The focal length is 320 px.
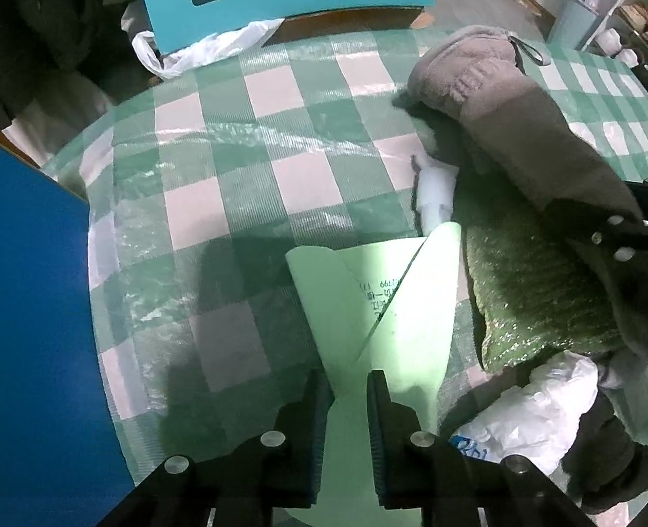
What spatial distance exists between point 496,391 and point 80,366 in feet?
0.696

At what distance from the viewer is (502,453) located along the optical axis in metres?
0.097

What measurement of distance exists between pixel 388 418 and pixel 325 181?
0.396 feet

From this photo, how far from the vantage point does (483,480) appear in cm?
5.5

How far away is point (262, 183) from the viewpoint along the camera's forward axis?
6.26 inches

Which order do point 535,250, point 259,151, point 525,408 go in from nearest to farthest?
point 525,408 < point 535,250 < point 259,151

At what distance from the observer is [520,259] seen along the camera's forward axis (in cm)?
13.8

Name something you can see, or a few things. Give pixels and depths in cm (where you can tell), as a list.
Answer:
- white plastic bag (525,418): 10.5 cm
- blue box (12,310)
- counter (263,151): 16.4 cm
- green sheet (387,304): 14.6 cm

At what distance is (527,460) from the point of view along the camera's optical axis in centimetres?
5.6

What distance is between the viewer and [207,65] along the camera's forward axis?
0.556 feet

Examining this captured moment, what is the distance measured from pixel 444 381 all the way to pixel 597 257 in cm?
9.3

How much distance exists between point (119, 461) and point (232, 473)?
108 mm

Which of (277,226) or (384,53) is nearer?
(277,226)

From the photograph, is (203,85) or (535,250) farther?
(203,85)

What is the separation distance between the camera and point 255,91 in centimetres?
17.0

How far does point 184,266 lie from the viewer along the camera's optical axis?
0.142 meters

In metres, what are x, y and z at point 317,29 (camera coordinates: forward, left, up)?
(0.318, 0.014, 0.297)

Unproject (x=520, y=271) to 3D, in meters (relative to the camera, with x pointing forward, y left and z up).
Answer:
(0.137, -0.099, -0.002)
